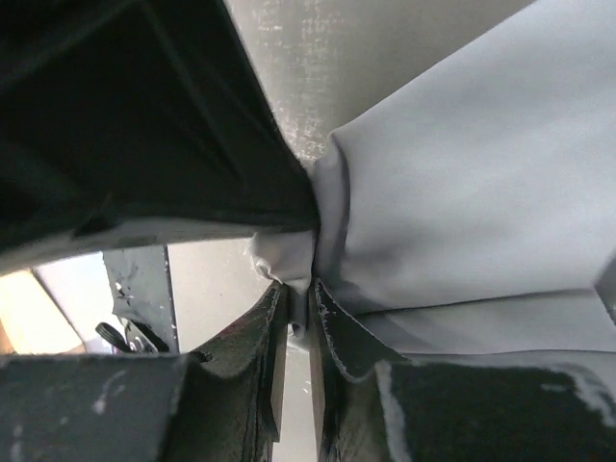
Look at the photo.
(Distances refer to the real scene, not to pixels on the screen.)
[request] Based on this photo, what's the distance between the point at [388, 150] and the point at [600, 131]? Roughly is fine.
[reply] ~5 centimeters
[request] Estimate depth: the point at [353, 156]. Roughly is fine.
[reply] ~12 centimeters
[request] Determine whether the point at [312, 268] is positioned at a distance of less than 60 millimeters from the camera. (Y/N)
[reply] N
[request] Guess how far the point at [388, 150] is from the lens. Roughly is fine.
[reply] ~11 centimeters
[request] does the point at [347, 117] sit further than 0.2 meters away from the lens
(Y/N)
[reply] N
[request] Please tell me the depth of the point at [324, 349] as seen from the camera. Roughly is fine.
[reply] ~8 centimeters
